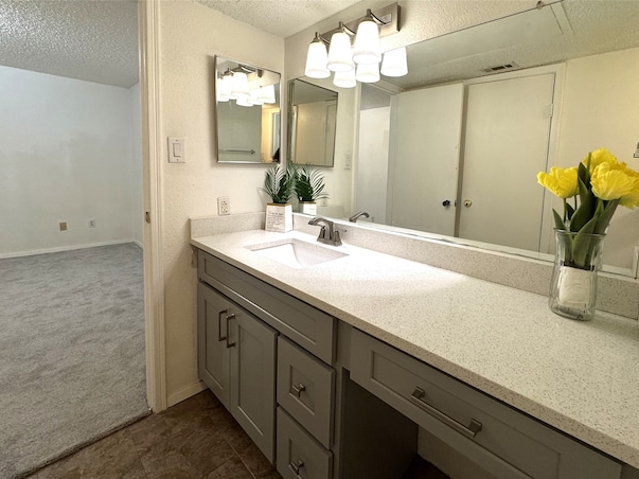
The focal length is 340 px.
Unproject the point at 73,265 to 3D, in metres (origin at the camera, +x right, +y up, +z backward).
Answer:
(-2.88, -0.30, -3.97)

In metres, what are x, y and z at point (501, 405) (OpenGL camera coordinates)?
(0.34, -0.31, -0.64)

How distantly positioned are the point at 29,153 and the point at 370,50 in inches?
185

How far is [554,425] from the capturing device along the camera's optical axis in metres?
0.55

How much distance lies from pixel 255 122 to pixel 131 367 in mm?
1632

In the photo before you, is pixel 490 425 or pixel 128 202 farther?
pixel 128 202

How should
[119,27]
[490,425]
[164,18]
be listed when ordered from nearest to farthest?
[490,425]
[164,18]
[119,27]

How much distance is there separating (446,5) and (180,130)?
1248mm

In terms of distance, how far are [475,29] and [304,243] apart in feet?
3.66

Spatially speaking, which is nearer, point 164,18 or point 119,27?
point 164,18

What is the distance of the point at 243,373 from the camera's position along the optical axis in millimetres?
1420

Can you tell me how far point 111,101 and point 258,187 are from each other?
160 inches

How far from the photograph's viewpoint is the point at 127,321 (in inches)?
103

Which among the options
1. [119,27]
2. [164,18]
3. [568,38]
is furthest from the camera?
[119,27]

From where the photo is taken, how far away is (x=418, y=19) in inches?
54.2

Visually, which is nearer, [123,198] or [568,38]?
[568,38]

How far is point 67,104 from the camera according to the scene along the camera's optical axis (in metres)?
4.39

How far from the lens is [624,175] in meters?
0.77

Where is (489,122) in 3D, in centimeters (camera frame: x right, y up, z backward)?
(61, 42, -123)

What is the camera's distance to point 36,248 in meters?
4.39

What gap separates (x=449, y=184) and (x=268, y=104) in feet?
3.77

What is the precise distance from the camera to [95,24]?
2583 millimetres

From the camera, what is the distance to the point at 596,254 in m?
0.86
